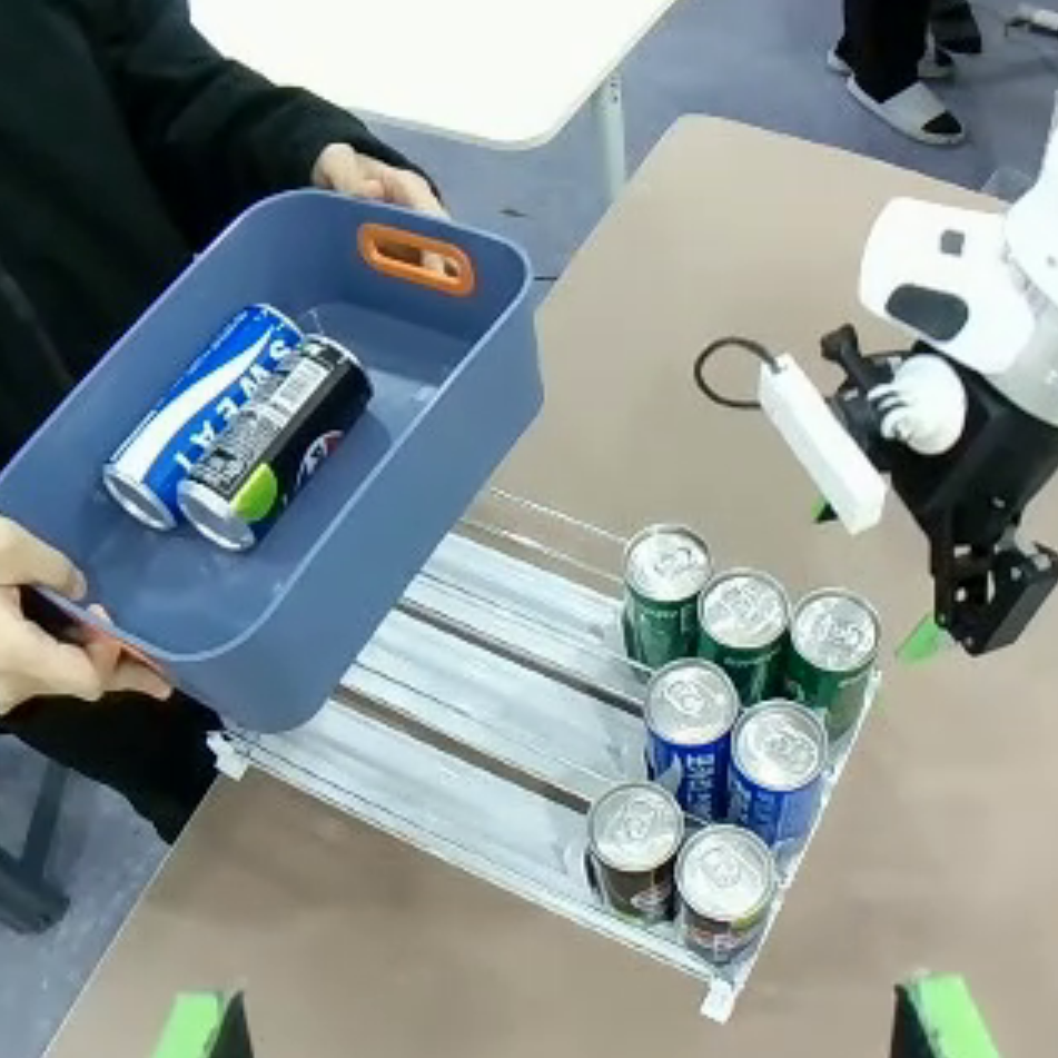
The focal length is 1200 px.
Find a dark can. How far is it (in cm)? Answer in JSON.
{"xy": [292, 425], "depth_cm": 59.9}
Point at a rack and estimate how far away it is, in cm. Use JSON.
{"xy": [485, 715], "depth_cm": 79.6}
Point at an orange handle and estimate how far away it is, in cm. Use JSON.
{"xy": [405, 255], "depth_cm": 64.9}
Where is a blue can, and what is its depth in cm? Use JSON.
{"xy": [145, 475], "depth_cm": 58.4}
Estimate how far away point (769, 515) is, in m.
0.859
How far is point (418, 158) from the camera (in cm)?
239.0
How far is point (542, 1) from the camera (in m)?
1.226
